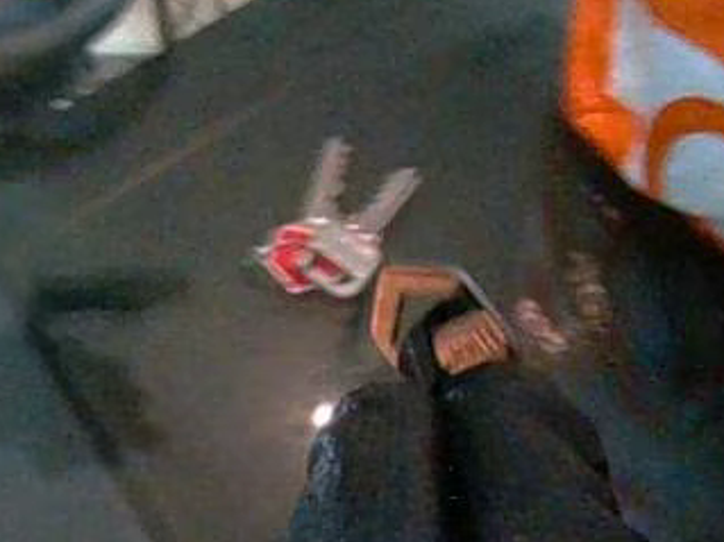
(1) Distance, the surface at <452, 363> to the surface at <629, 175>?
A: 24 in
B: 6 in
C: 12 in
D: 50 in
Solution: B
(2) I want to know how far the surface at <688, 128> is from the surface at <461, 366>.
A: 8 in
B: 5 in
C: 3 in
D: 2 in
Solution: B
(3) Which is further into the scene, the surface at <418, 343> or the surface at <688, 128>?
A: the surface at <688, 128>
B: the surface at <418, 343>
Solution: A
